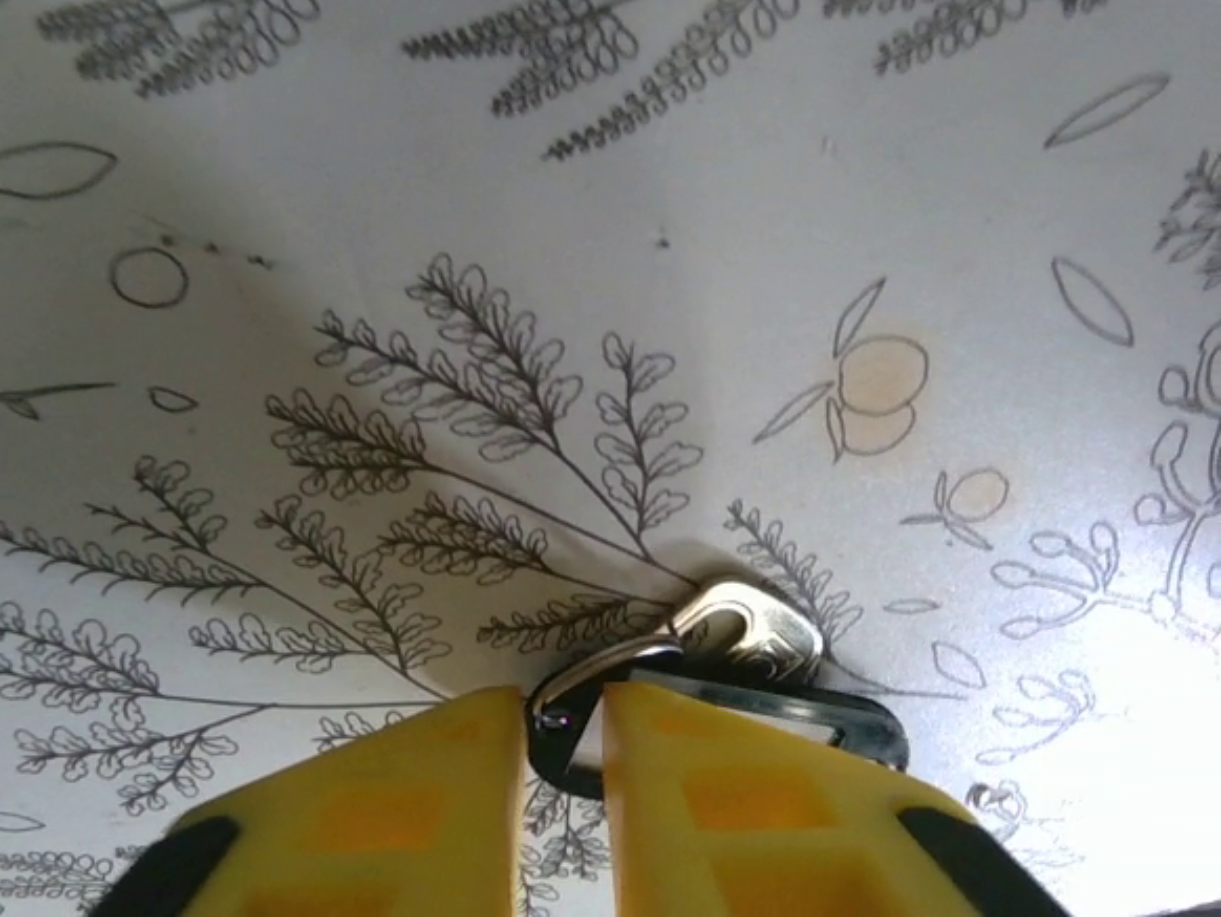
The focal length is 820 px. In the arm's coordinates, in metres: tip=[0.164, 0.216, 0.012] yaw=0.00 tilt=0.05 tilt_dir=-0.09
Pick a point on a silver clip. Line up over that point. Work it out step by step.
Silver clip: pixel (750, 634)
Spot straight below the gripper: (564, 707)
Offset right in the image ~ 0.022 m
Offset up in the image ~ 0.008 m
Image right, in the arm's axes = (cos(yaw), sin(yaw)) = (cos(0.00), sin(0.00)) = (1.000, 0.000)
Image up, in the arm's axes = (-sin(yaw), cos(yaw)) = (0.000, 1.000)
Move = offset right * image right + offset up * image up = 0.022 * (1.000, 0.000) + 0.008 * (0.000, 1.000) = (0.022, 0.008) m
Target = tip + move = (0.164, 0.216) + (0.022, 0.008) = (0.186, 0.224) m
Length of the move = sqrt(0.022**2 + 0.008**2) = 0.023 m
Lined up to begin with (within 0.02 m)? 0.023 >= 0.02, so no
